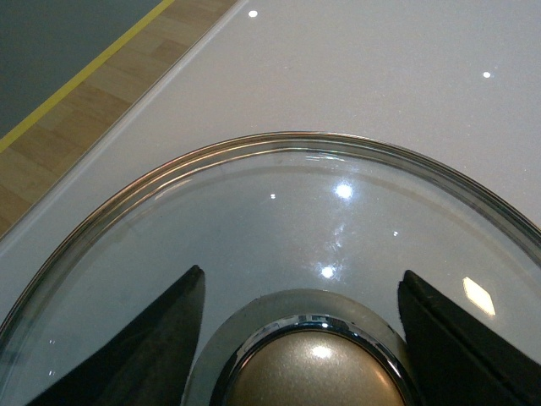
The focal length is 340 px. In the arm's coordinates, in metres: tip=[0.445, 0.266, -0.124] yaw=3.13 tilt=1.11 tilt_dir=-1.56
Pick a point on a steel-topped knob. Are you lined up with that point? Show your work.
Steel-topped knob: at (313, 372)
Spot straight below the gripper: (293, 320)
Offset right in the picture ≈ 0.000 m
Offset up in the picture ≈ -0.029 m
Picture right, in the arm's axes = (cos(yaw), sin(yaw)) = (cos(3.13), sin(3.13)) = (-1.000, 0.012)
Picture up, in the arm's axes = (-sin(yaw), cos(yaw)) = (-0.012, -1.000)
Move = offset right × picture right + offset up × picture up = 0.000 × (-1.000, 0.012) + (-0.029) × (-0.012, -1.000) = (0.000, 0.029) m
Goal = tip + move = (0.445, 0.266) + (0.000, 0.029) = (0.445, 0.295) m
Length of the move = √(0.000² + 0.029²) = 0.029 m
Lined up (within 0.02 m)? 0.029 ≥ 0.02, so no
